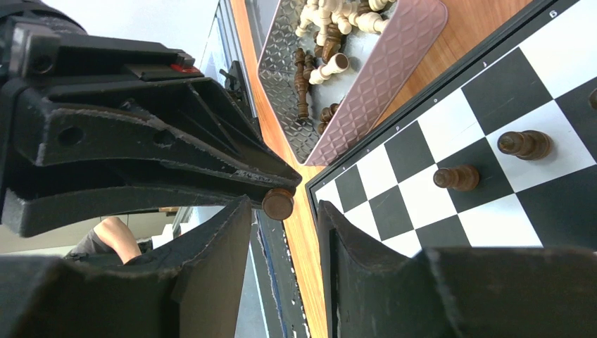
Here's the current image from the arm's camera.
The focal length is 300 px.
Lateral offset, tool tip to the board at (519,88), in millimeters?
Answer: Right by 125 mm
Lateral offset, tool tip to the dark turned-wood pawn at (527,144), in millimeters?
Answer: Right by 115 mm
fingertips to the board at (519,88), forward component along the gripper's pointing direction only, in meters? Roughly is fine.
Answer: About 0.05 m
